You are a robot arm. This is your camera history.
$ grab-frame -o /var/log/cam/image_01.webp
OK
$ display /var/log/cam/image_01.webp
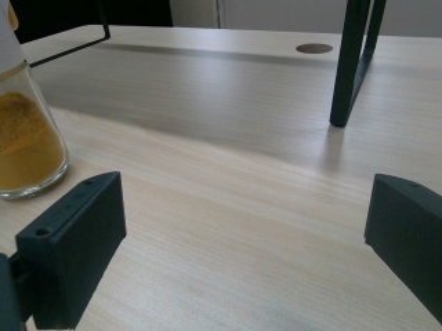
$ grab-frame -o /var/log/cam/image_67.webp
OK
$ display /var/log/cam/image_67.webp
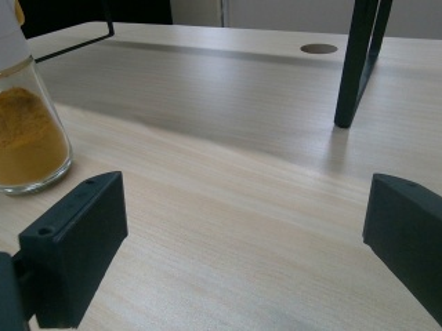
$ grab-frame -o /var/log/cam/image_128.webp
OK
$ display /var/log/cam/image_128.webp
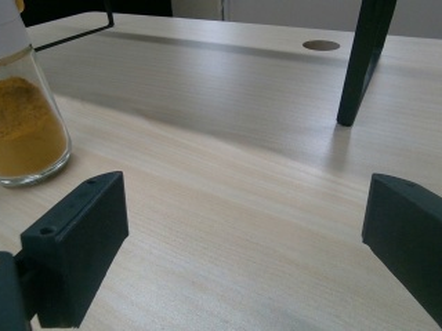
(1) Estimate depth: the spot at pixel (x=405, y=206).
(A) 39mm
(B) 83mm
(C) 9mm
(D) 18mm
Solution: (B) 83mm
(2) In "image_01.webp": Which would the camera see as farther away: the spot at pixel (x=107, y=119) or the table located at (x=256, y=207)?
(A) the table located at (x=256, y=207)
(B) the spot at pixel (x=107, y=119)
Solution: (B) the spot at pixel (x=107, y=119)
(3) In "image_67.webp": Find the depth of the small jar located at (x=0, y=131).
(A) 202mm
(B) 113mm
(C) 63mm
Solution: (A) 202mm
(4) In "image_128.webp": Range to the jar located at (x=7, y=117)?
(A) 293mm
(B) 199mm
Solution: (B) 199mm
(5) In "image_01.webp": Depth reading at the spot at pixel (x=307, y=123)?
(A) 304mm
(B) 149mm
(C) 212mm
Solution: (A) 304mm
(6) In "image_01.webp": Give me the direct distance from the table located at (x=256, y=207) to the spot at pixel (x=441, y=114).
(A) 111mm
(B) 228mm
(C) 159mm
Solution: (B) 228mm
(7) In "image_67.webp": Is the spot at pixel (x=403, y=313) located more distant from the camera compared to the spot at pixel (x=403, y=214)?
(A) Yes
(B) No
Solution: (A) Yes
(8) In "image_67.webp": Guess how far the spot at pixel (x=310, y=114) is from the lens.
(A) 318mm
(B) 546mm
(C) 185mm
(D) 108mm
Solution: (A) 318mm
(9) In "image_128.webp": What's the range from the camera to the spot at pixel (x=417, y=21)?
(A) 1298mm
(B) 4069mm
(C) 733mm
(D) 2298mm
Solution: (A) 1298mm
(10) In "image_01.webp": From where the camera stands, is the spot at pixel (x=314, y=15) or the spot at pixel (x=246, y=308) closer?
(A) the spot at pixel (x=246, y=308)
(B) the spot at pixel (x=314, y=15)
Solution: (A) the spot at pixel (x=246, y=308)
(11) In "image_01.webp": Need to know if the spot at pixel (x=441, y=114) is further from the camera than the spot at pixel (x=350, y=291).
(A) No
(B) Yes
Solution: (B) Yes
